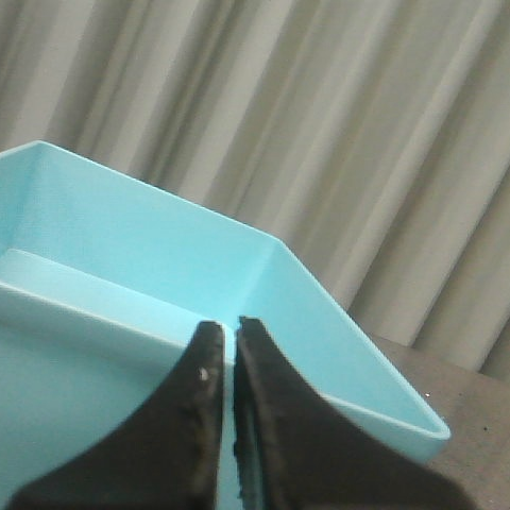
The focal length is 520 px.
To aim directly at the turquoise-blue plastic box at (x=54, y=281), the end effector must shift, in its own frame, down.
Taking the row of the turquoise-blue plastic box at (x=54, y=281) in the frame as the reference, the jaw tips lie below it.
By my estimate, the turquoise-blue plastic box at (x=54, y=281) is 439 millimeters from the camera.
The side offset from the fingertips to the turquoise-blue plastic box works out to 141 millimeters left.
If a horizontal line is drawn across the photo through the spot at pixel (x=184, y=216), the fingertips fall below it.
